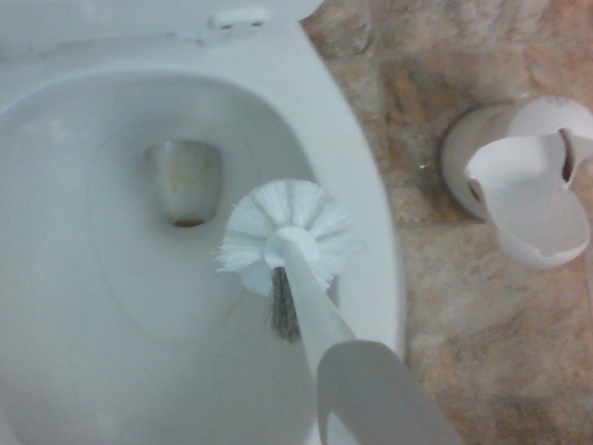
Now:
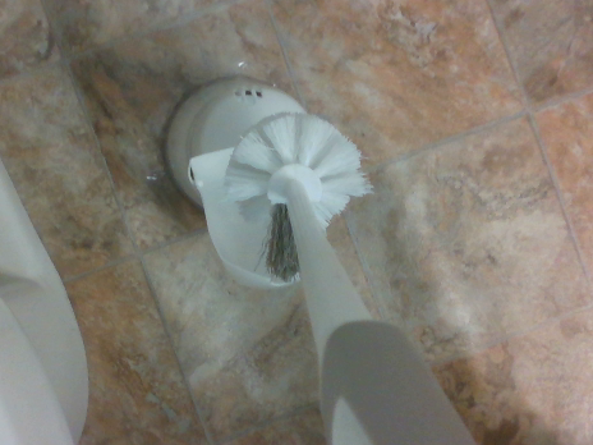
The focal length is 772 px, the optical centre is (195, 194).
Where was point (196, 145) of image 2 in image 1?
[502, 128]
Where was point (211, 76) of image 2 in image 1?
[496, 99]
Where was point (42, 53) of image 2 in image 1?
[360, 48]
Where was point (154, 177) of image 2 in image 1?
[425, 168]
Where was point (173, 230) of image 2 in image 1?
[429, 216]
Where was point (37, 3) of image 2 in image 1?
[367, 9]
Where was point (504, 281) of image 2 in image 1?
out of view
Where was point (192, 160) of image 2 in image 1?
[481, 149]
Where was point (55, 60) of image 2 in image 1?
[368, 56]
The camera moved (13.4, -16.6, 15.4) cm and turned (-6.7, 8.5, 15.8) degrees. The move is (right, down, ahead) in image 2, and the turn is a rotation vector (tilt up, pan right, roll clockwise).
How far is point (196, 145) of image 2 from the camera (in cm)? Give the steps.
Same point in image 1: (502, 128)
Lens distortion: small
Without the rotation = (502, 128) rotated by (6.7, -8.5, -15.8) degrees = (342, -23)
Parallax in y = -23 − 145 = -168 px
Pixels from centre = -23 − 194 = -217 px
Depth = (focal length × move down − pixels from centre × move ahead) / parallax = (772 × (-16.6) − (-217) × 15.4) / (-168) = (-12815.2 − (-3341.8)) / (-168) = -9473.4 / (-168) = 56.4 cm
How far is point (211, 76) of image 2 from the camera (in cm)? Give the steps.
Same point in image 1: (496, 99)
Lens distortion: small
Without the rotation = (496, 99) rotated by (6.7, -8.5, -15.8) degrees = (330, -50)
Parallax in y = -50 − 76 = -126 px
Pixels from centre = -50 − 194 = -244 px
Depth = (focal length × move down − pixels from centre × move ahead) / parallax = (772 × (-16.6) − (-244) × 15.4) / (-126) = (-12815.2 − (-3757.6)) / (-126) = -9057.6 / (-126) = 71.9 cm
